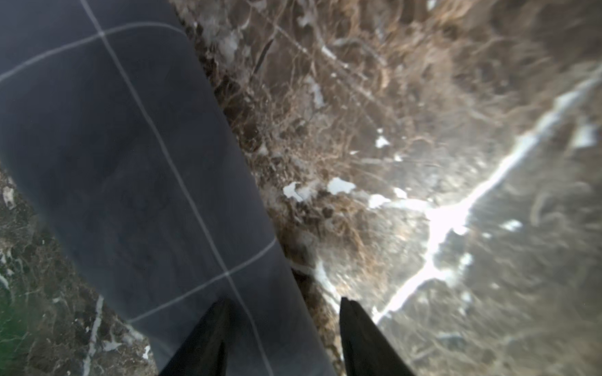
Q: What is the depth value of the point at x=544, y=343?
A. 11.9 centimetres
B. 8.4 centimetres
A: A
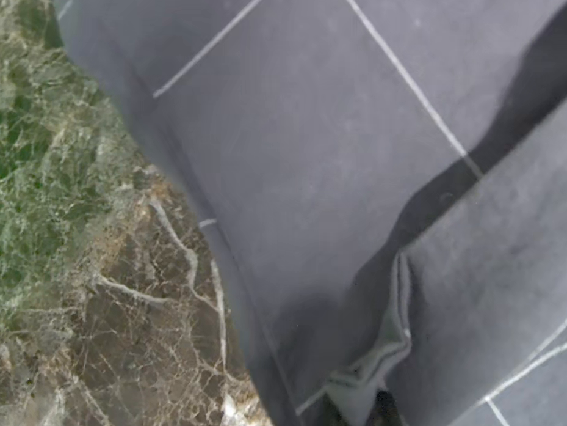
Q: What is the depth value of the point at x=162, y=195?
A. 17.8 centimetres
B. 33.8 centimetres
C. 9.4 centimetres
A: A
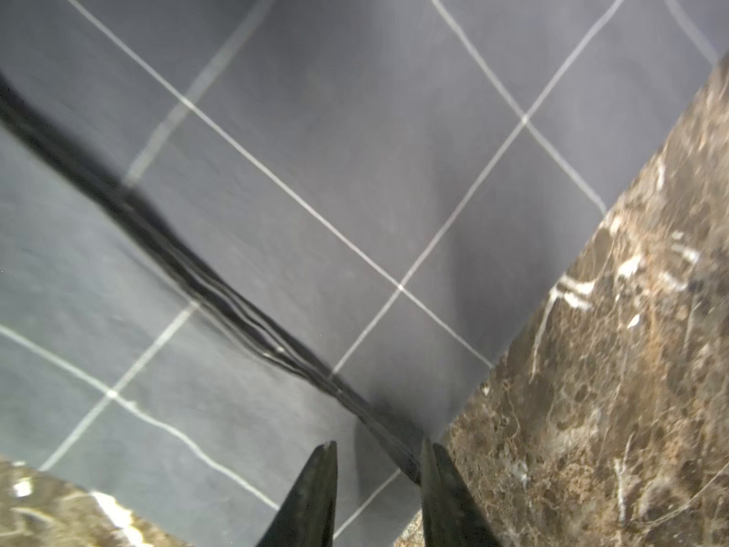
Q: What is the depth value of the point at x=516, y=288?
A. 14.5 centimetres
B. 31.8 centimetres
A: A
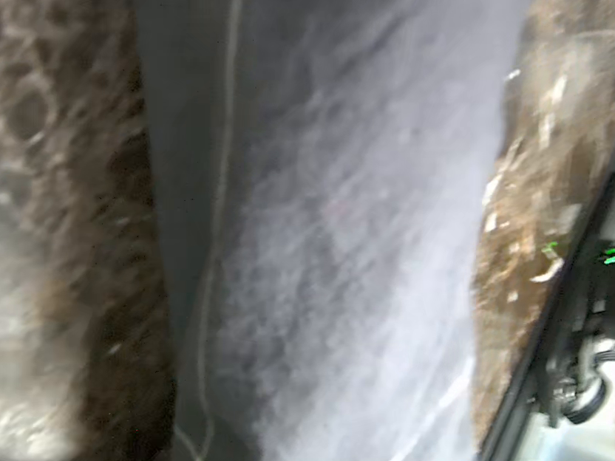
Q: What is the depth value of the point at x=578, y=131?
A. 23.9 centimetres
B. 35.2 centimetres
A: B
